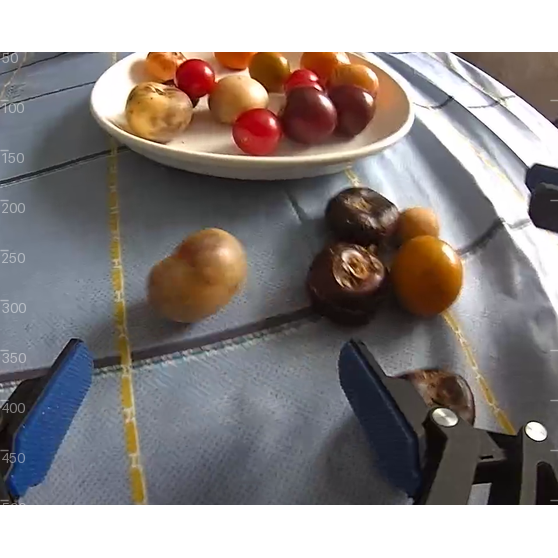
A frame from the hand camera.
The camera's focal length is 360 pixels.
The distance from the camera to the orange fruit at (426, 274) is 15.0 centimetres.
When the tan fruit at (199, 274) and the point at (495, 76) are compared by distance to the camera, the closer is the tan fruit at (199, 274).
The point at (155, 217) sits 19.6 centimetres from the camera.
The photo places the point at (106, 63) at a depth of 34.7 centimetres.
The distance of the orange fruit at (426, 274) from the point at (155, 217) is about 14.8 centimetres.
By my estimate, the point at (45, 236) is 18.0 centimetres from the camera.
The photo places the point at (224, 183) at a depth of 21.8 centimetres.
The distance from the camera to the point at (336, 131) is 24.5 centimetres.
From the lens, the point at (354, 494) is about 11.7 centimetres away.
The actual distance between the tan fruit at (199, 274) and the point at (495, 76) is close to 170.5 centimetres.
